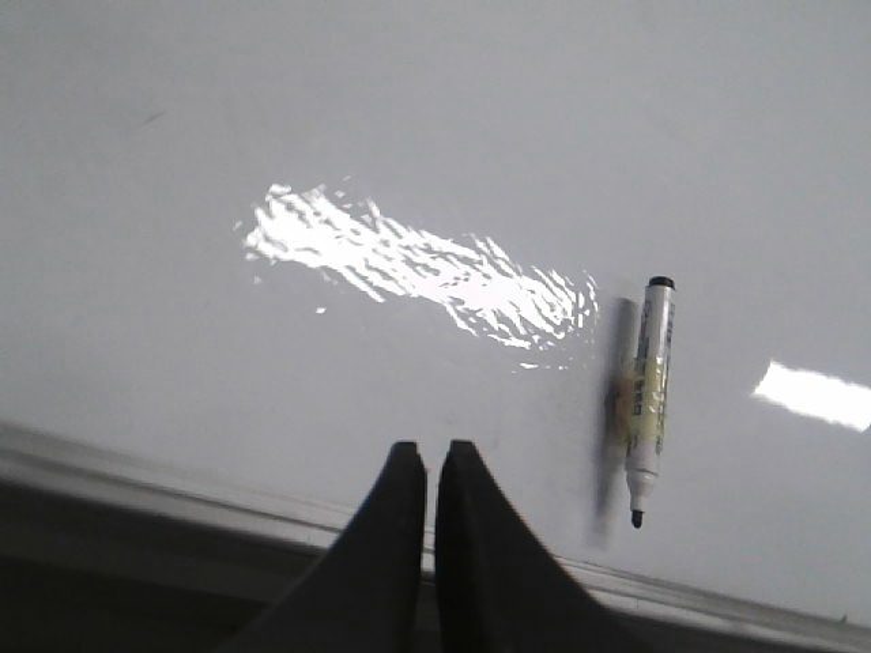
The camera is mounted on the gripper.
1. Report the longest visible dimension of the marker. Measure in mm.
129 mm
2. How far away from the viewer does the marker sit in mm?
351 mm
